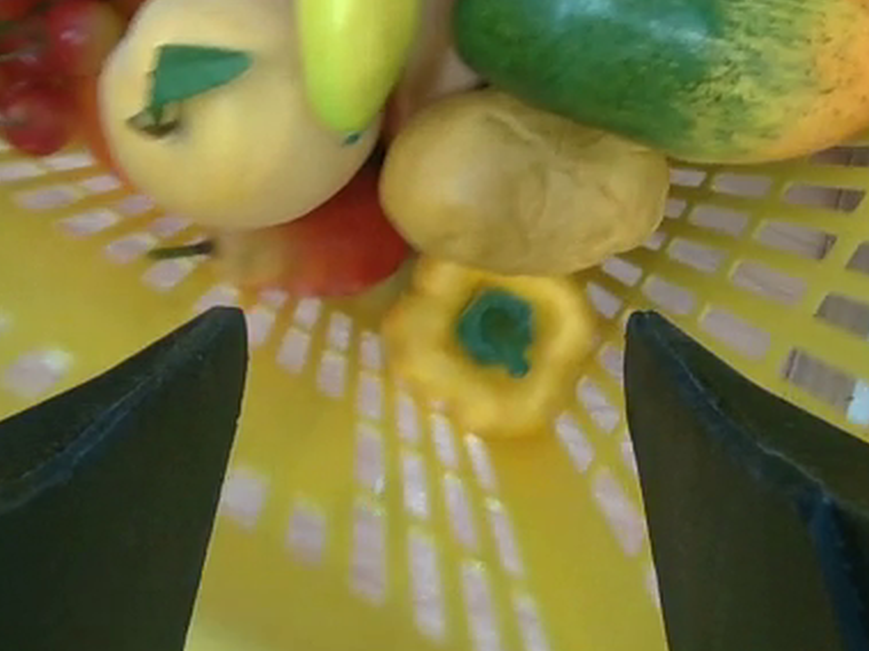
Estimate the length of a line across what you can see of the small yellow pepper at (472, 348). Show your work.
Real size ≈ 6.9 cm
Edges: (384, 335), (581, 364)
Size in the image = √((581 - 384)² + (364 - 335)²) = 199 px
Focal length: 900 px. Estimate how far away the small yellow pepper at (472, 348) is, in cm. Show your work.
Depth = focal length × real size / size in the image = 900 × 6.9 / 199 = 31.2 cm
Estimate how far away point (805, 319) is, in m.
0.232
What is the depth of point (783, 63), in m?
0.219
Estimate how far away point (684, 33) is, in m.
0.216
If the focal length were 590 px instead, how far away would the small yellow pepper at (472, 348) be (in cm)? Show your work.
Depth = focal length × real size / size in the image = 590 × 6.9 / 199 = 20.5 cm
